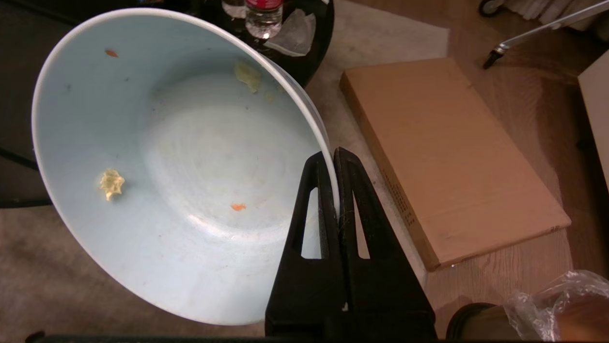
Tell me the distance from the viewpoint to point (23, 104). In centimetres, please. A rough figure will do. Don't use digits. forty-two centimetres
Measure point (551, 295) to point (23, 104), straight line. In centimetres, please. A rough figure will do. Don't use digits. eighty-five centimetres
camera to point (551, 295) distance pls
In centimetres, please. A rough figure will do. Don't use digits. fifty-one centimetres
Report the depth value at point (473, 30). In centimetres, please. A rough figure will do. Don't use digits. one hundred thirty-four centimetres
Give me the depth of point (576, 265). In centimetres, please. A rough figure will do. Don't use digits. ninety centimetres
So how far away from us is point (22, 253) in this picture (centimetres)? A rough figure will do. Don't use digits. seventy-one centimetres
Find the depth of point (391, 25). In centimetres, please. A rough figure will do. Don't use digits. one hundred twenty-eight centimetres
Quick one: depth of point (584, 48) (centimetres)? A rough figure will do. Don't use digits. one hundred thirty-eight centimetres
